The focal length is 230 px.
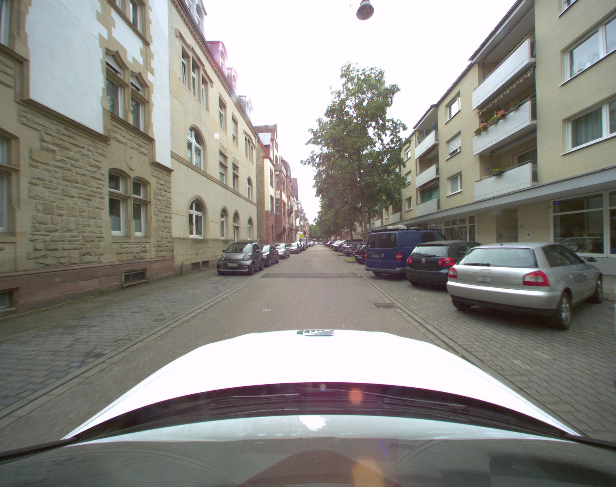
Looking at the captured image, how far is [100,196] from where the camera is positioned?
263 inches

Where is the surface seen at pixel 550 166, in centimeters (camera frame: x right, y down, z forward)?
(1013, -316, 982)

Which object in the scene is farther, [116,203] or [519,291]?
[116,203]

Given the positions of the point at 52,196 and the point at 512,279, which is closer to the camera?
the point at 512,279

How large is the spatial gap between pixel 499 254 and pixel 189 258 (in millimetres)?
11941

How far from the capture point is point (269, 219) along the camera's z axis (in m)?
29.4

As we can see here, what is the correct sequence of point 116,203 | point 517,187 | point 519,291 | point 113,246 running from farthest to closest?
1. point 517,187
2. point 116,203
3. point 113,246
4. point 519,291

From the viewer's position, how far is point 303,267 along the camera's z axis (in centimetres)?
1424

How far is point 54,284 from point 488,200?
1633 centimetres

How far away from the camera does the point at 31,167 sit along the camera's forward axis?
16.7 ft

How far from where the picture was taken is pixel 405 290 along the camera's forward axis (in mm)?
7138

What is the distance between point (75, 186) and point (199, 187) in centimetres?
656

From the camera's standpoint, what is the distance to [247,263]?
10.6 metres

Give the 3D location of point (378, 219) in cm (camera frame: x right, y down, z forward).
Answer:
(1138, -385, 3933)

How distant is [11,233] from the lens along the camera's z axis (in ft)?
16.0

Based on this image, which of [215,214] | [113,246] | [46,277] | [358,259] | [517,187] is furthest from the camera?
[358,259]

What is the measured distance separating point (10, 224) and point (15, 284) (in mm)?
1265

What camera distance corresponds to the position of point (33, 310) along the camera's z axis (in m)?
5.04

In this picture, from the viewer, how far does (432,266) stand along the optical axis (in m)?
6.84

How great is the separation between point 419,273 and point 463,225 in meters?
11.4

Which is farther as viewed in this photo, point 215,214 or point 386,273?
point 215,214

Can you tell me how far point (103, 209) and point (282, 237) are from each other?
3347 cm

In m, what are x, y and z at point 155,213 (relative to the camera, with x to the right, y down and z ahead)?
(-6.05, -1.10, 8.89)
